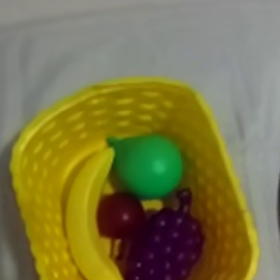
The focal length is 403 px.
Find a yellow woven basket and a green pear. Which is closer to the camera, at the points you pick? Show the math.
Yellow woven basket: at (209, 134), depth ≈ 35.3 cm
Green pear: at (148, 165), depth ≈ 39.8 cm
Compare the depths: 35.3 < 39.8
Closer to the camera: yellow woven basket
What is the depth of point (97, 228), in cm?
41.8
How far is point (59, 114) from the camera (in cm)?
37.0
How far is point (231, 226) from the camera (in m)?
0.350
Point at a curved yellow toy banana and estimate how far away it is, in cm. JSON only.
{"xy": [90, 222], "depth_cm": 41.4}
